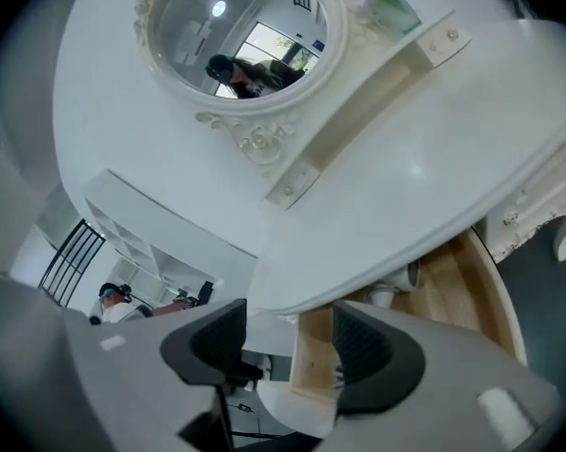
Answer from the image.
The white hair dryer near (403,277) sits 154 millimeters from the camera.
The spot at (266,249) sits 469 millimeters from the camera.
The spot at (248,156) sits 459 millimeters from the camera.
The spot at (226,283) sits 818 millimeters from the camera.
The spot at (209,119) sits 386 millimeters from the camera.
